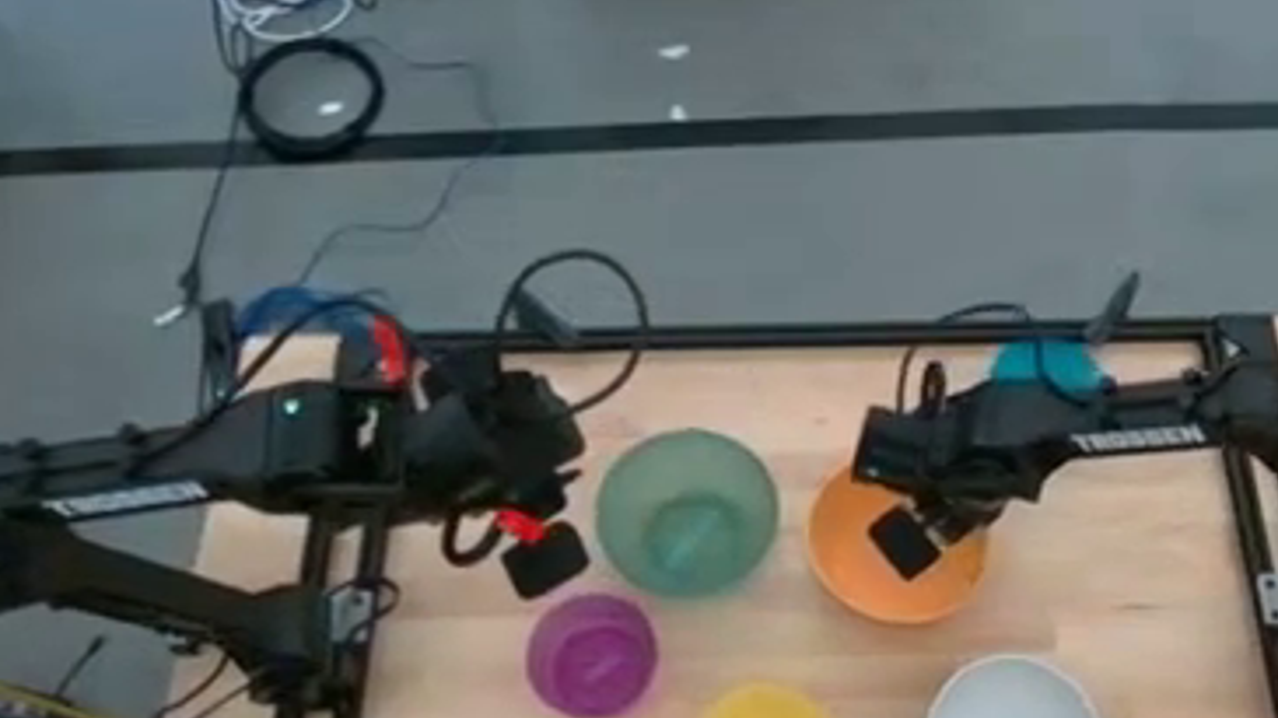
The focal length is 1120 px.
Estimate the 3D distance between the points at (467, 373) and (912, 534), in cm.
40.4
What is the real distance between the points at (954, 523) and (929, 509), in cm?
2.5
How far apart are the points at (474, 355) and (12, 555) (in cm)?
30.8
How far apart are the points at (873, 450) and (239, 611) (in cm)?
51.4
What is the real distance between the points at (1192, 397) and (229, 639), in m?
0.74
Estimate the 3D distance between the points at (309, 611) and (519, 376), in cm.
32.2
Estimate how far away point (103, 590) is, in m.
0.77
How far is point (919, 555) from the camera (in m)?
0.98
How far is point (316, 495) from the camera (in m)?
0.65
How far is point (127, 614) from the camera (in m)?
0.80
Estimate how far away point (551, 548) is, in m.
0.78
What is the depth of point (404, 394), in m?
0.69
